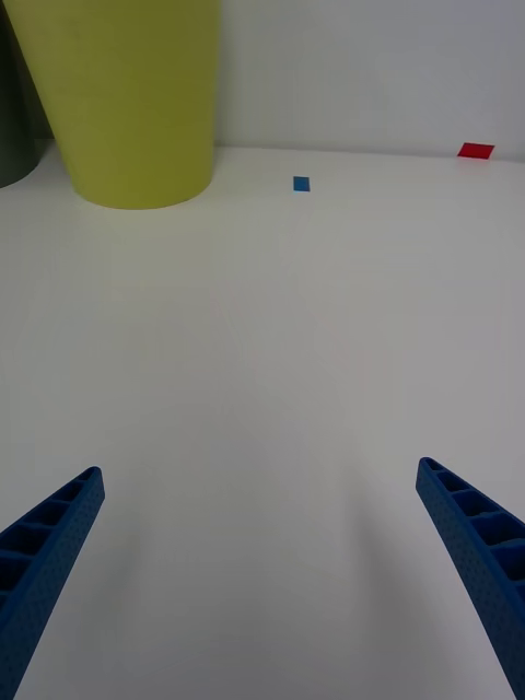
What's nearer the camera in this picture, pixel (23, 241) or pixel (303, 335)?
That would be pixel (303, 335).
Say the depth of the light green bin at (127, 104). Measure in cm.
Depth: 38.2 centimetres.
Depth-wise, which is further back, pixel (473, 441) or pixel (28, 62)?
That would be pixel (28, 62).
